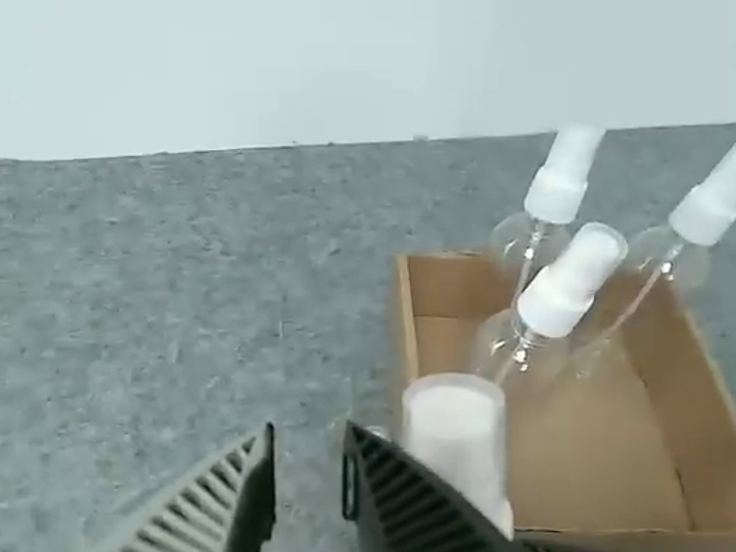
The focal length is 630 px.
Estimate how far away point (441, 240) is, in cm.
44.0
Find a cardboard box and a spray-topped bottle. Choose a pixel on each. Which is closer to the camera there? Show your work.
Cardboard box: at (642, 464), depth ≈ 33.8 cm
Spray-topped bottle: at (670, 252), depth ≈ 30.3 cm
Depths: 30.3 < 33.8
Closer to the camera: spray-topped bottle
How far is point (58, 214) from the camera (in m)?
0.422
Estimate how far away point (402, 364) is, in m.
0.318
